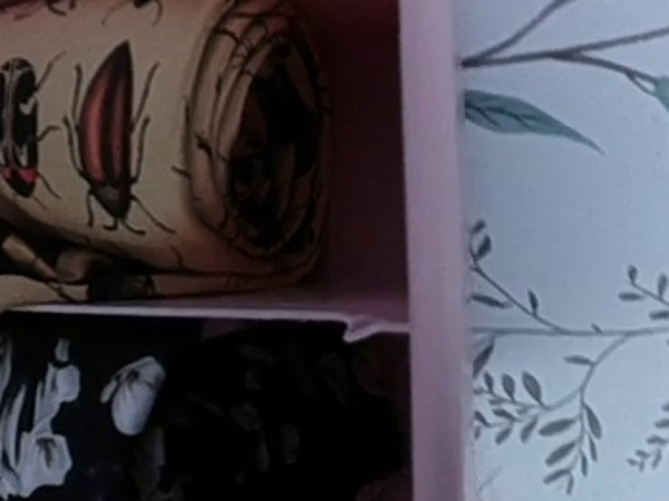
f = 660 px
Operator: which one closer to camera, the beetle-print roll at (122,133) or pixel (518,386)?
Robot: the beetle-print roll at (122,133)
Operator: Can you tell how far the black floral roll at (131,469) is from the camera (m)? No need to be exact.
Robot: 0.09 m.
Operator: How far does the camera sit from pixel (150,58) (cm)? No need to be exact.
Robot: Its depth is about 9 cm.
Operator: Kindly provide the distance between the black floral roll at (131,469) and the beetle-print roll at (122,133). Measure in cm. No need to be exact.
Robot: ~5 cm
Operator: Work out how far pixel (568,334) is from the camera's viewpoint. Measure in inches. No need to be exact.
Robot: Maybe 6 in.
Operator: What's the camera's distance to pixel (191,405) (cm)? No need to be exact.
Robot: Its depth is about 10 cm.
